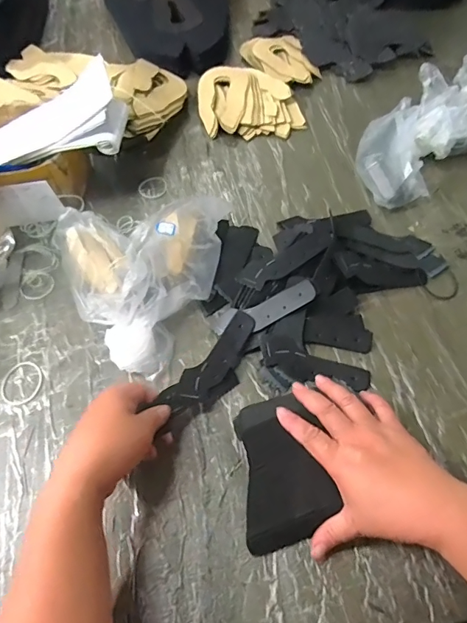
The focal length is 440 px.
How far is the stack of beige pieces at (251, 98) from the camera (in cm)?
70.6
